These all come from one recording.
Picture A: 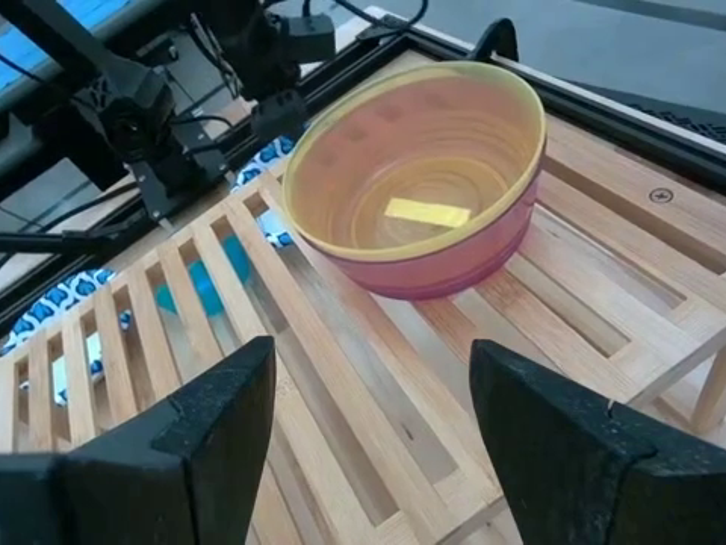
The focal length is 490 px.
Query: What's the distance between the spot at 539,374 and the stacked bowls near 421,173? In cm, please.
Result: 19.4cm.
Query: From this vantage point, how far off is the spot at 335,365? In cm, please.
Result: 23.3cm.
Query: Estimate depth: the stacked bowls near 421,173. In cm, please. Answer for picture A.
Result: 26.7cm.
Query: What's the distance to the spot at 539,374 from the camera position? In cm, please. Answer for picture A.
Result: 8.6cm.
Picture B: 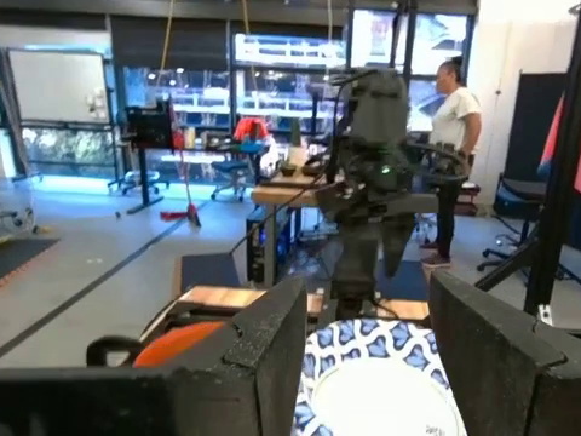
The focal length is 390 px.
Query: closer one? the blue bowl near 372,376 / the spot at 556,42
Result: The blue bowl near 372,376.
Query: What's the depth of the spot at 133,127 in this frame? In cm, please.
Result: 490.7cm.
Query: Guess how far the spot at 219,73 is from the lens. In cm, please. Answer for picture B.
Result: 514.2cm.
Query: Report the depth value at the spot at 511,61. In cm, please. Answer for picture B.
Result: 477.3cm.
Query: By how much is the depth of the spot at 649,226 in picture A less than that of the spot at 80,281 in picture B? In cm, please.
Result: 287.8cm.
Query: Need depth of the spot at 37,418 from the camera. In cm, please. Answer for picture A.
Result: 30.8cm.
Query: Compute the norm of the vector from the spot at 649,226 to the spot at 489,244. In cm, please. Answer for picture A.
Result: 7.9cm.
